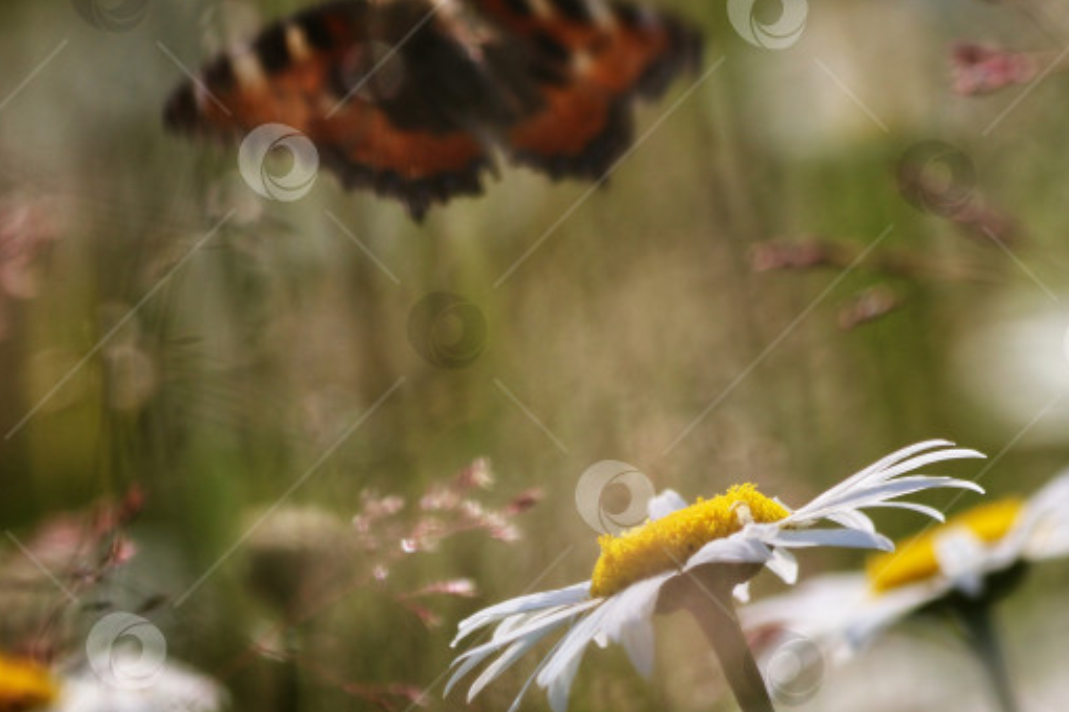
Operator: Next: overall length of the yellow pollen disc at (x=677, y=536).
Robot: 0.6 inches
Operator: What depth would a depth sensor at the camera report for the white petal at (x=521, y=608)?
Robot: 6.9 inches
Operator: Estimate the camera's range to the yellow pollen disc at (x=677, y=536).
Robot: 6.7 inches
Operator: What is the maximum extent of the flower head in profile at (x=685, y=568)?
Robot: 1.6 inches
